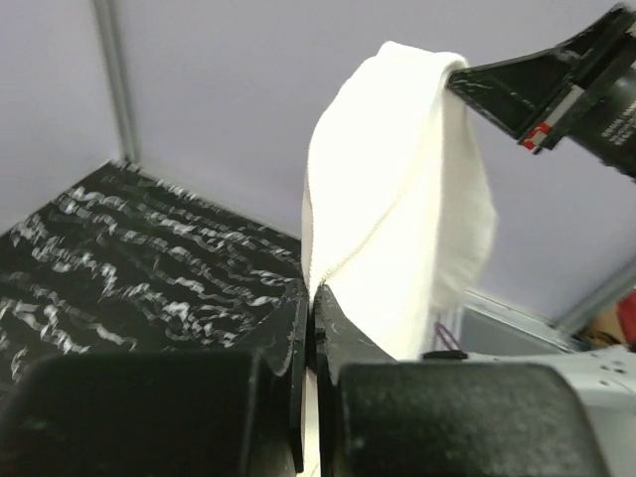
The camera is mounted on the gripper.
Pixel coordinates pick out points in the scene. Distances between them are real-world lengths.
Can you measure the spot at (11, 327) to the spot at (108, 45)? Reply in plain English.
The actual distance between the spot at (11, 327) and the spot at (108, 45) is close to 0.524 meters.
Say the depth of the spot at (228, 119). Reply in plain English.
As far as I can tell, the spot at (228, 119) is 0.759 meters from the camera.
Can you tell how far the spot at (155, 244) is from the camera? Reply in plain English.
The scene depth at the spot at (155, 244) is 0.736 meters.
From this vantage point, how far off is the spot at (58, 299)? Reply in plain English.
The distance from the camera to the spot at (58, 299) is 0.623 meters.
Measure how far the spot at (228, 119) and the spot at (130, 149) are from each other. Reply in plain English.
Between the spot at (228, 119) and the spot at (130, 149), the distance is 0.290 meters.
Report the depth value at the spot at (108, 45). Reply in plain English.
Measured from the camera, the spot at (108, 45) is 0.721 meters away.
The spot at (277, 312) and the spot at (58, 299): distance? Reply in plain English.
The straight-line distance between the spot at (277, 312) and the spot at (58, 299) is 0.662 meters.
